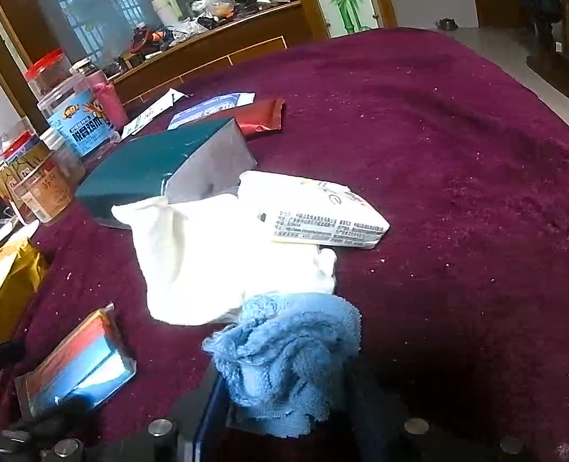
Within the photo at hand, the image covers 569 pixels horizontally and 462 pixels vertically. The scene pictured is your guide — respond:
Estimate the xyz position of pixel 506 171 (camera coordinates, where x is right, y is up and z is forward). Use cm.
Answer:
(14.2, 4.4, 17.4)

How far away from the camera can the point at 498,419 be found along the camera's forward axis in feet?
0.28

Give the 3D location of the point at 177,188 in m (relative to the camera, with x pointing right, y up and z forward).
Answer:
(-0.067, 0.028, 0.197)

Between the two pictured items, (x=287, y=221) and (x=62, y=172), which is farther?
(x=62, y=172)

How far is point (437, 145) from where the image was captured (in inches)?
8.47

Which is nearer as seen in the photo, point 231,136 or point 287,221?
point 287,221

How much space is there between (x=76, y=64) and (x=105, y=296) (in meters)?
0.55

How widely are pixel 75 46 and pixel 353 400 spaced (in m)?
1.86

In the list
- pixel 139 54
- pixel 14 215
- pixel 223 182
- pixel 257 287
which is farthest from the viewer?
pixel 139 54

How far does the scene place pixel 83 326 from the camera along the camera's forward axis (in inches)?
6.47

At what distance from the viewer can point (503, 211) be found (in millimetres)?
153

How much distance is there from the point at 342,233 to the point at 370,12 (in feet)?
4.12

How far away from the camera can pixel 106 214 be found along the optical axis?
0.835 ft

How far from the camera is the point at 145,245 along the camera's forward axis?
130 millimetres

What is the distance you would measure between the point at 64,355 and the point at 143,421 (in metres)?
0.07

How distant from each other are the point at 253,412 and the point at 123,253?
196 millimetres

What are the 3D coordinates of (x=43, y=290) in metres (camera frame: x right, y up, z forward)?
(-0.243, -0.050, 0.260)

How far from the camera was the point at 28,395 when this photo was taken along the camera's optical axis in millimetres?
140

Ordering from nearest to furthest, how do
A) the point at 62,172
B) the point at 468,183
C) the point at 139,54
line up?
the point at 468,183 < the point at 62,172 < the point at 139,54

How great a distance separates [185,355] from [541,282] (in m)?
0.18

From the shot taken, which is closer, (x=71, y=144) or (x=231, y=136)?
(x=231, y=136)

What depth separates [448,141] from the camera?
8.46 inches

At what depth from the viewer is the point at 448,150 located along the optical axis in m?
0.21
